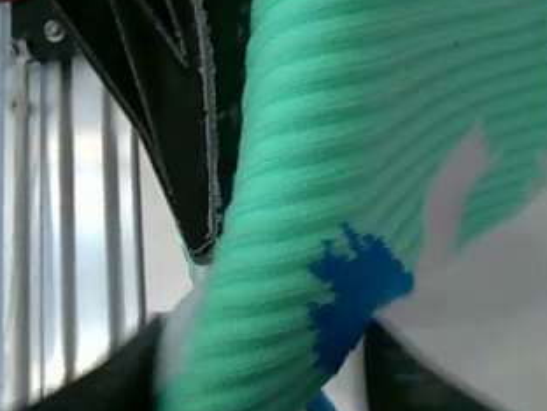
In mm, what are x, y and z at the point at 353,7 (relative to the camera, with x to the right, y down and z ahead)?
(12, -29, 101)

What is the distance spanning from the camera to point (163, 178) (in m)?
0.13

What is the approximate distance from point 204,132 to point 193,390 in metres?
0.04

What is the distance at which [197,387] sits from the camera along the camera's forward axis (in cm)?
10.1

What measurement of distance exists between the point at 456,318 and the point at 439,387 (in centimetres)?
25.6

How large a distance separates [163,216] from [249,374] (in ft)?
1.02

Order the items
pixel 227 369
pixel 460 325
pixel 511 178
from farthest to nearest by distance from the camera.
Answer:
1. pixel 460 325
2. pixel 511 178
3. pixel 227 369

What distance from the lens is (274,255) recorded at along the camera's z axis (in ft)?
0.32

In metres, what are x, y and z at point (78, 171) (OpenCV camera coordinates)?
(-0.121, -0.021, 0.427)

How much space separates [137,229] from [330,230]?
0.32 metres

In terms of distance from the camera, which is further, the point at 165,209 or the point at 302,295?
the point at 165,209

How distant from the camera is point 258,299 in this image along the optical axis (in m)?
0.10

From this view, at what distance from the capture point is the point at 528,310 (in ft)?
1.12

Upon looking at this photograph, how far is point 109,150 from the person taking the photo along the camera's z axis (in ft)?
1.40

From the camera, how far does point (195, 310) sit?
0.11 meters

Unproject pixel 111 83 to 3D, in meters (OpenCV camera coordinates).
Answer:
(-0.032, -0.024, 0.136)

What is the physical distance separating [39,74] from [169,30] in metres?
0.37

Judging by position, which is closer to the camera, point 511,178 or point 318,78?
point 318,78

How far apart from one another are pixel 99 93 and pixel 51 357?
0.542ft

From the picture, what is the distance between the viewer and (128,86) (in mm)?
135

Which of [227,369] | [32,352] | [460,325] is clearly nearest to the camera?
[227,369]

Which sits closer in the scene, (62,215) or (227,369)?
(227,369)

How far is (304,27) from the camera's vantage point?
10.1cm
